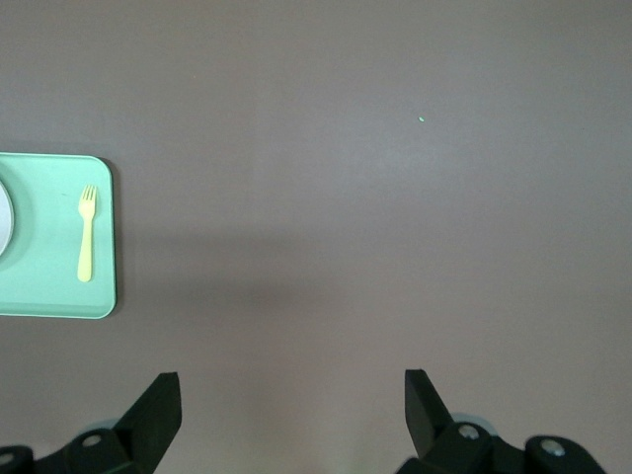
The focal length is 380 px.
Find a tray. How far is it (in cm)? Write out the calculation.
Position in the image: (40, 285)
Edges: (57, 155), (57, 316)
Apparent size = 316 - 155 = 161 px
Physical size ≈ 26.5 cm
Depth = focal length · physical size / apparent size = 380 · 26.5 / 161 = 62.5 cm
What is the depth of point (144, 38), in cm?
56.8
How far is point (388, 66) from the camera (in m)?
0.566
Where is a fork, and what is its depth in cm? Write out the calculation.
Position in the image: (89, 197)
Edges: (83, 281), (88, 185)
Apparent size = √((88 - 83)² + (281 - 185)²) = 96 px
Physical size ≈ 15.8 cm
Depth = focal length · physical size / apparent size = 380 · 15.8 / 96 = 62.5 cm
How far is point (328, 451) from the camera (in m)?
0.666
